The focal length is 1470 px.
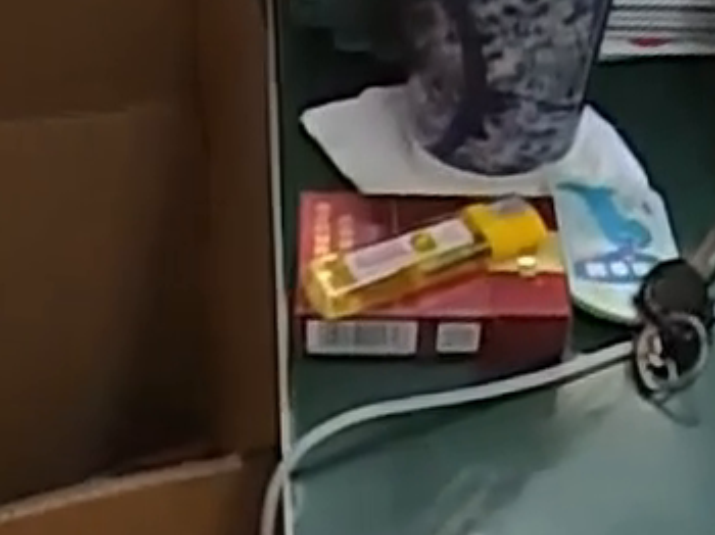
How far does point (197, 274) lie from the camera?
103.3 centimetres

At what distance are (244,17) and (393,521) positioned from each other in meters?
0.46

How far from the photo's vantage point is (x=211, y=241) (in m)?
1.00

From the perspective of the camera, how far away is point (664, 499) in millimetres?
437

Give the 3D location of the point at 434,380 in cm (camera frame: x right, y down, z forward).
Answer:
(2.4, 3.6, 47.1)

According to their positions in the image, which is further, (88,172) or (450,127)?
(88,172)

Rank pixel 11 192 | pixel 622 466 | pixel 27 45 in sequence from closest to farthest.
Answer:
1. pixel 622 466
2. pixel 27 45
3. pixel 11 192

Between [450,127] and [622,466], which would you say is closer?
[622,466]

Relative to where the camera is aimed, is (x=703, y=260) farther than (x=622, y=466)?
Yes

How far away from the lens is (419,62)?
0.50 m

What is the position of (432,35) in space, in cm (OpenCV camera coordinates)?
(2.5, -7.7, 48.5)

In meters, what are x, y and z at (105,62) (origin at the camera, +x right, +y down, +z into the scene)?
(-0.147, -0.121, 0.871)

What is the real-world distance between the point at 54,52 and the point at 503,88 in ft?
1.49

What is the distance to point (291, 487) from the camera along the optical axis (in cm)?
44.9

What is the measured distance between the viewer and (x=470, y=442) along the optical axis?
0.46 metres

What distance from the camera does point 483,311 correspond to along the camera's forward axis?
1.549ft

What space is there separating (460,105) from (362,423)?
113mm

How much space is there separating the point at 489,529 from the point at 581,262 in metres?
0.10

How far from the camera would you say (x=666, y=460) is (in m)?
0.45

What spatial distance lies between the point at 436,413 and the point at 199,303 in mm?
603

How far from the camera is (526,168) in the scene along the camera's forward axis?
516 mm

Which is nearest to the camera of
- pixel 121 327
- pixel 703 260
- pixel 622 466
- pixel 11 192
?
pixel 622 466

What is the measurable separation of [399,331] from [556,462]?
6.4cm
